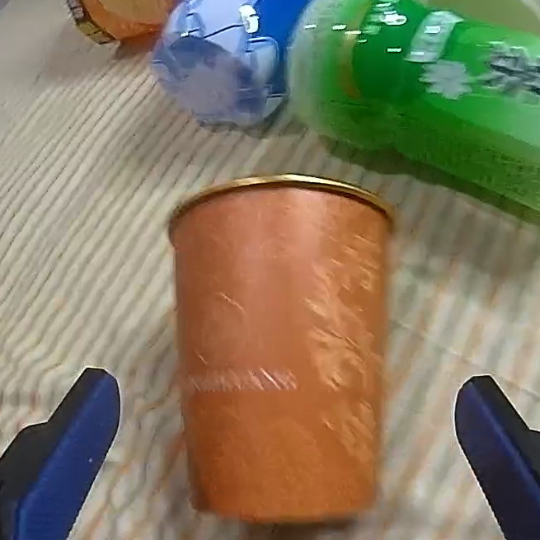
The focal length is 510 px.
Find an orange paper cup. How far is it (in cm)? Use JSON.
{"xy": [280, 265], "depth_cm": 12.0}
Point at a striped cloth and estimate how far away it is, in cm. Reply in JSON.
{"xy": [52, 135], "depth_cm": 28.2}
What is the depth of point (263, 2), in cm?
19.7
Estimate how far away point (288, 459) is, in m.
0.11
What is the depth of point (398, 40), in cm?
15.7
